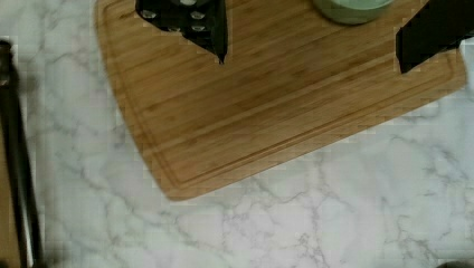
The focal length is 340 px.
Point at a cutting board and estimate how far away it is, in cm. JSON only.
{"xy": [309, 84], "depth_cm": 42.7}
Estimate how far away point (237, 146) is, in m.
0.422
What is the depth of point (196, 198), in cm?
43.4
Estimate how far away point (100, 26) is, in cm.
45.8
